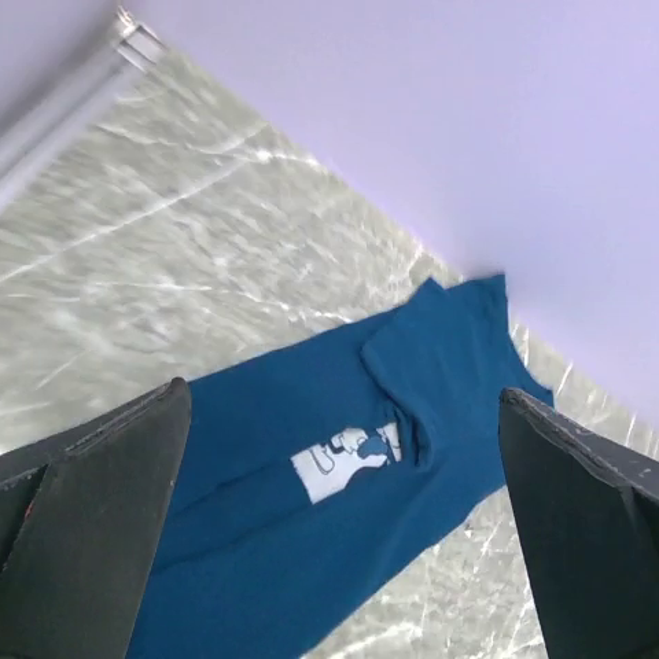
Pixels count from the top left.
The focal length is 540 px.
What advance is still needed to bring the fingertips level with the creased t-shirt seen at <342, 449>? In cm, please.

15.0 cm

